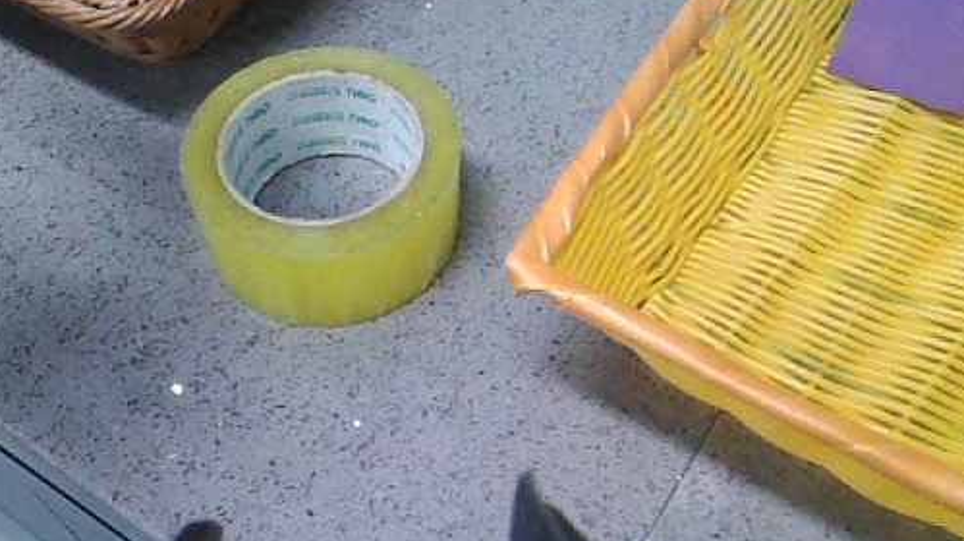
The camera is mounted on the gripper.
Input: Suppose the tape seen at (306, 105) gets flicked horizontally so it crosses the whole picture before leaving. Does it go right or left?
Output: Right
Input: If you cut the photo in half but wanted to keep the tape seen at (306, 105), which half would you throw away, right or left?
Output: Right
